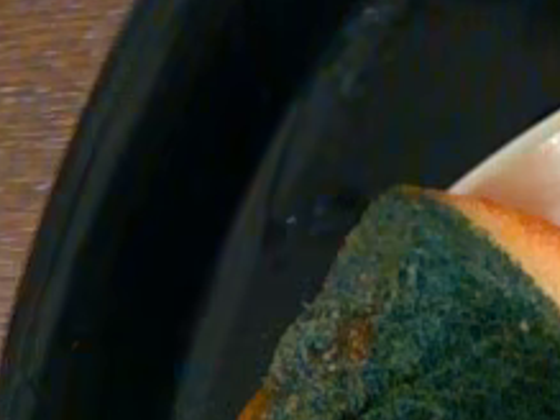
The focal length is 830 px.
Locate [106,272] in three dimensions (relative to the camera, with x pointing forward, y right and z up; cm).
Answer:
(10.6, -2.2, -0.8)

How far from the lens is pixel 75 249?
0.104 metres

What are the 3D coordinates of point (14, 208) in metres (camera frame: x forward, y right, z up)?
(0.133, -0.042, 0.000)

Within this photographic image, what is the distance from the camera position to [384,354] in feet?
0.252

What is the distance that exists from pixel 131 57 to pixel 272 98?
19 millimetres

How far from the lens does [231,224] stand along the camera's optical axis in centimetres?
11.3

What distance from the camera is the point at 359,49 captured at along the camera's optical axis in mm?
109

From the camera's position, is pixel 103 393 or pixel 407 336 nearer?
pixel 407 336

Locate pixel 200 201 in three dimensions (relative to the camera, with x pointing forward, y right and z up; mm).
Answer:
(110, -10, 1)

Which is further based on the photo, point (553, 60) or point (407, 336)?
point (553, 60)

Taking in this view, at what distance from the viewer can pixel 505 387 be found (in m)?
0.076

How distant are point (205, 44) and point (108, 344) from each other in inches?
1.61

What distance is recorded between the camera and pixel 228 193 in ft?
0.365

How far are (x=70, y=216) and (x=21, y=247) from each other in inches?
1.28

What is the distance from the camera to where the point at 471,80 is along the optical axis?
0.346 feet

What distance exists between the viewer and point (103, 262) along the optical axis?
0.106 metres

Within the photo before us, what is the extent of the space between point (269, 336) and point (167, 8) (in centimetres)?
4.6

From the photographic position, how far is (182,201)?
0.355ft

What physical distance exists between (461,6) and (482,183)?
0.022 metres
